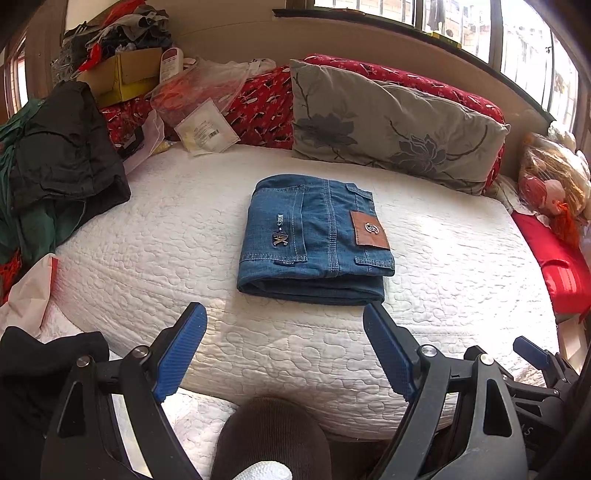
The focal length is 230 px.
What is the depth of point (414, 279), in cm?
30.9
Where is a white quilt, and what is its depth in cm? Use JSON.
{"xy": [466, 284], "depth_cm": 30.0}
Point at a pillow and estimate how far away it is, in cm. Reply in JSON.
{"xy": [347, 117], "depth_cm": 48.7}
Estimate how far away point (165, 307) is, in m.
0.27
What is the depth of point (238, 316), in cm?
26.8
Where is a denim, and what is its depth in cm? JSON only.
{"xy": [321, 265], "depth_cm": 26.3}
